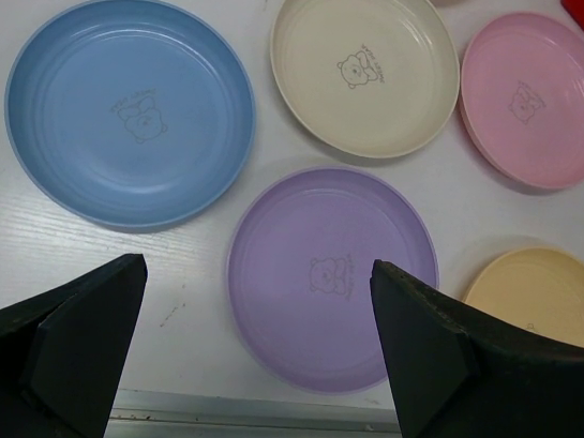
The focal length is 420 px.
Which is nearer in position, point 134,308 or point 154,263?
point 134,308

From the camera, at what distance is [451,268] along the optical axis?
0.430 metres

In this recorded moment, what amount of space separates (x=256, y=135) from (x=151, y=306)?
0.585 feet

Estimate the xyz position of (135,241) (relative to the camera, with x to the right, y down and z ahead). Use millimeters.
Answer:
(-132, 19, 348)

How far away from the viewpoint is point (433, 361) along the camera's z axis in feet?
0.302

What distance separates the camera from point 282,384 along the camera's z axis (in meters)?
0.369

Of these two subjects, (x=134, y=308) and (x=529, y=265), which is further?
(x=529, y=265)

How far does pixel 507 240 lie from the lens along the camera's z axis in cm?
45.3

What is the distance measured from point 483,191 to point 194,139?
0.994 ft

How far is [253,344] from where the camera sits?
0.358 meters

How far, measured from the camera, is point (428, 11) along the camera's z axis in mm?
441

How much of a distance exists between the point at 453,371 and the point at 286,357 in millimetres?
306

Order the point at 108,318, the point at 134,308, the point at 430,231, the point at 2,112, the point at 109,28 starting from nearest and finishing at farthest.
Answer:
the point at 108,318
the point at 134,308
the point at 2,112
the point at 109,28
the point at 430,231

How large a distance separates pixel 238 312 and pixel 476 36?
37.8 centimetres

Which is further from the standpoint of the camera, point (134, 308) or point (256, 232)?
point (256, 232)

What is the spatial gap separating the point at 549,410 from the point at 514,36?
539 mm

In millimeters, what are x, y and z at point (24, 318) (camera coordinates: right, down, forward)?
(-56, 21, 84)

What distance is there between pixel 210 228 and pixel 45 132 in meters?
0.156

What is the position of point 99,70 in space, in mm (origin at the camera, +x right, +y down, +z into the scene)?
(-166, -128, 354)

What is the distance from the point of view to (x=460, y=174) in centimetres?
44.7

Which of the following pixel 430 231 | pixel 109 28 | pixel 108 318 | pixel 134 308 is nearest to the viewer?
pixel 108 318

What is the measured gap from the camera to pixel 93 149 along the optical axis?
34.5 cm

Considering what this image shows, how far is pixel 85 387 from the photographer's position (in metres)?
0.103
